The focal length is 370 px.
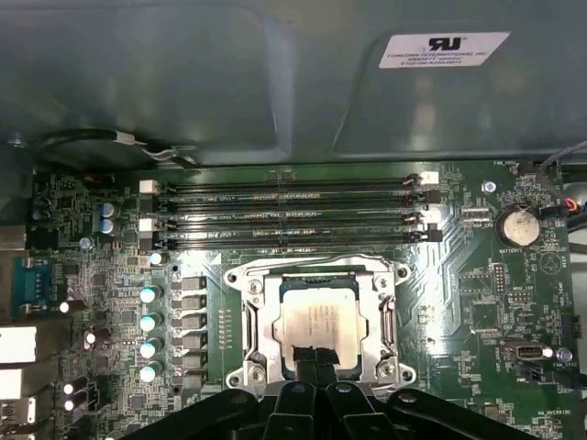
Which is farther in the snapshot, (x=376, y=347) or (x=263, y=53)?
(x=376, y=347)

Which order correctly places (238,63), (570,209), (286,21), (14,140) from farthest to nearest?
(570,209) > (14,140) > (238,63) > (286,21)

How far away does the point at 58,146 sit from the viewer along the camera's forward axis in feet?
0.526

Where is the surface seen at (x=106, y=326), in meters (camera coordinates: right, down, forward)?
(-0.104, 0.057, 0.202)

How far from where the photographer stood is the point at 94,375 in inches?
7.88

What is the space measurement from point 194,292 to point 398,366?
11.9 centimetres

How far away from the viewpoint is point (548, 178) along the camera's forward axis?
8.16 inches

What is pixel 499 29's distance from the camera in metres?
0.090

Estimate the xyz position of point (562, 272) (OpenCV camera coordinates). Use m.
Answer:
(0.154, 0.027, 0.205)

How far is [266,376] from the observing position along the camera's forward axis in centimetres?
19.5

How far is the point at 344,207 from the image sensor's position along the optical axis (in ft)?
0.674

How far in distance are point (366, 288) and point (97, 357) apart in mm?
154

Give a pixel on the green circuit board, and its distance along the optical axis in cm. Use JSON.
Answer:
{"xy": [459, 303], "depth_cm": 20.3}

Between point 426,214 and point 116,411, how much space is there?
200 millimetres

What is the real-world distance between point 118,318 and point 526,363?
22.8 centimetres

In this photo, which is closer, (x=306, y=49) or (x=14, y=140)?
(x=306, y=49)

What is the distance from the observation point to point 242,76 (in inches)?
4.48

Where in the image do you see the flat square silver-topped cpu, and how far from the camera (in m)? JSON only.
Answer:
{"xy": [315, 321], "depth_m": 0.195}

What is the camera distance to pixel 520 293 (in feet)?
0.668
